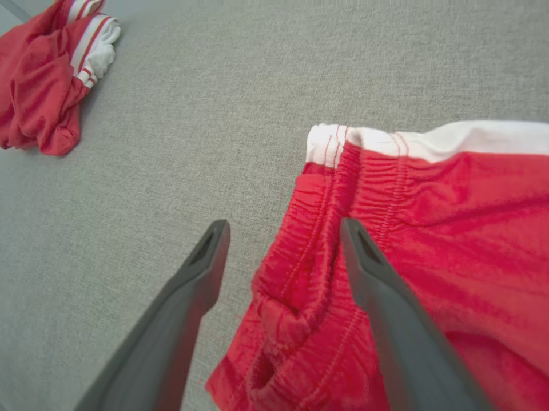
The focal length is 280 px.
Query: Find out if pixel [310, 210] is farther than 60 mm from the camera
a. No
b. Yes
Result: b. Yes
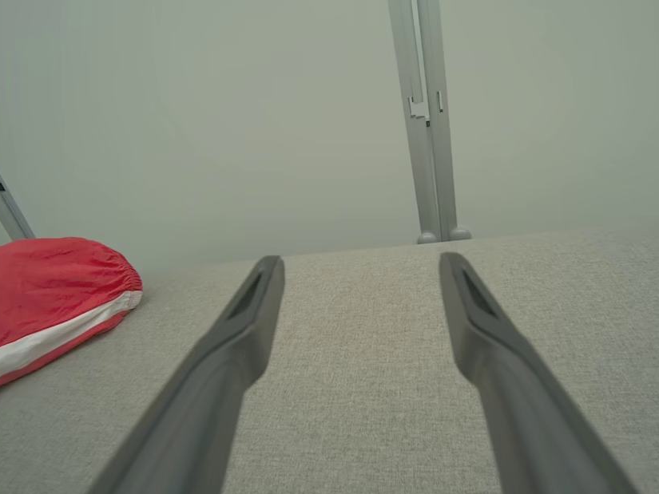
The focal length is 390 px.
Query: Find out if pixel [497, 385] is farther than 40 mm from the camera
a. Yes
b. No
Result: a. Yes
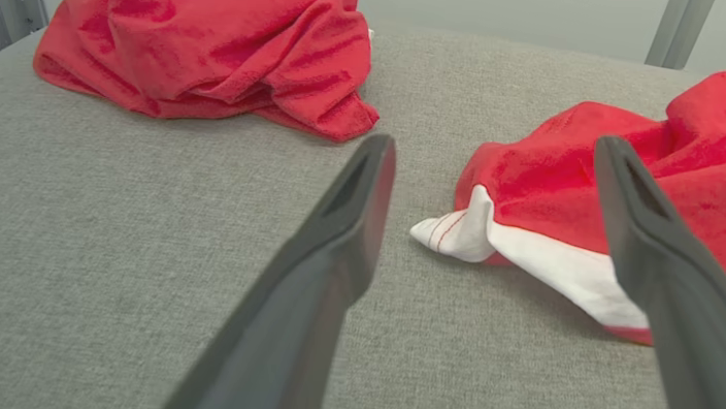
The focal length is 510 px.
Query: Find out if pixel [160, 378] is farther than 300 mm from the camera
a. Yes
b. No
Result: b. No
